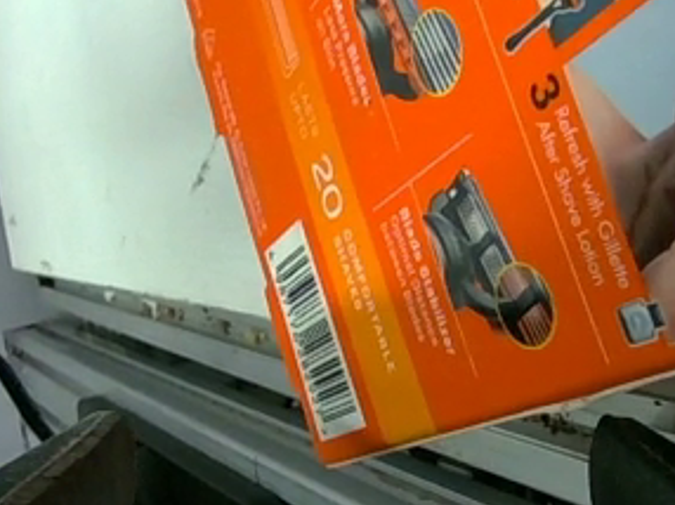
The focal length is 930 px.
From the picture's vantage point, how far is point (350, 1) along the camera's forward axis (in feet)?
0.447

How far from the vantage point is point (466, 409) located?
5.07 inches

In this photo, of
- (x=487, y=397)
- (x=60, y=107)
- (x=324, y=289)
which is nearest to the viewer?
(x=487, y=397)

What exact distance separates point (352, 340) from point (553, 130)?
58 millimetres

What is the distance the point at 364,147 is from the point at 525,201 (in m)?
0.035

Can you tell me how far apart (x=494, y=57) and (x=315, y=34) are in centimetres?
4.2

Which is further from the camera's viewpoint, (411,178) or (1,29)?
(1,29)

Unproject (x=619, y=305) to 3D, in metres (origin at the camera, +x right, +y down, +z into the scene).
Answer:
(0.031, 0.006, 0.102)

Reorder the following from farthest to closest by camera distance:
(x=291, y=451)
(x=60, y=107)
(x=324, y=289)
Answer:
(x=60, y=107), (x=291, y=451), (x=324, y=289)

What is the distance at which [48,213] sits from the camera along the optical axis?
0.436m

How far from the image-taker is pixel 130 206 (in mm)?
319

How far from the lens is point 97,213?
14.14 inches

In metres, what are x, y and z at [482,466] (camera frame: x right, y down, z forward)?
(0.029, 0.043, 0.184)

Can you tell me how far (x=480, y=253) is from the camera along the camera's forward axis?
0.121m

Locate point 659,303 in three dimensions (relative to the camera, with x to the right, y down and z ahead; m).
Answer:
(0.034, 0.005, 0.097)

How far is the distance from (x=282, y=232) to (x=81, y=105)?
0.209 meters

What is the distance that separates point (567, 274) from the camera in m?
0.108

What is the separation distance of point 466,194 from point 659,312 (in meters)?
0.033

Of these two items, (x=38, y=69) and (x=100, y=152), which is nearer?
(x=100, y=152)

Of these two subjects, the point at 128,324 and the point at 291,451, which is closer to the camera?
the point at 291,451

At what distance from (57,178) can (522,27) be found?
33.2 cm

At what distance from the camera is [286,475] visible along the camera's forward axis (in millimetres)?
247

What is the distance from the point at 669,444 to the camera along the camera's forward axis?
122 millimetres
